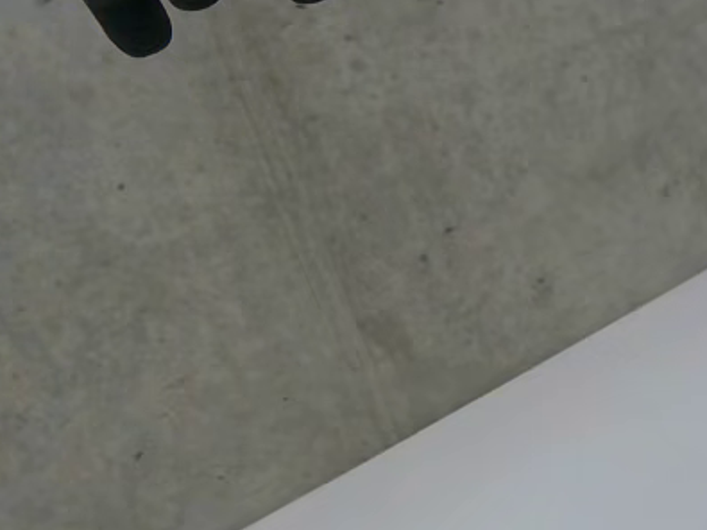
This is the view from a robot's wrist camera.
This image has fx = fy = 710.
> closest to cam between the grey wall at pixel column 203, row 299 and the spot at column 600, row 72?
the grey wall at pixel column 203, row 299
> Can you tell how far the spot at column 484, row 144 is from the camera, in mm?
721 mm
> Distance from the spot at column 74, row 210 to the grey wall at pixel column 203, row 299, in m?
0.130 m
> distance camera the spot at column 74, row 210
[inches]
24.0 in
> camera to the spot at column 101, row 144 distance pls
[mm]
617 mm
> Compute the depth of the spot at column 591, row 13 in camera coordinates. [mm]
764 mm
